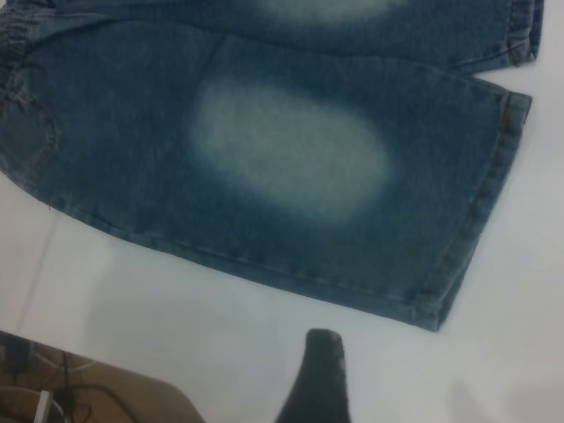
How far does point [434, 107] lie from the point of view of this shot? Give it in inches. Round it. It's about 18 in away.
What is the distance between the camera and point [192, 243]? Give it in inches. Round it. The camera is 19 in from point [192, 243].
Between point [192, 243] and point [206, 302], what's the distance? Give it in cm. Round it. Around 5 cm, point to point.
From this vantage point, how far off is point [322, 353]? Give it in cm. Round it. Depth: 11 cm.
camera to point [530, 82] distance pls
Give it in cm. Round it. Roughly 45 cm from the viewpoint.
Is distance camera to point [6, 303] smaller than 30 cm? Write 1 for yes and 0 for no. 0
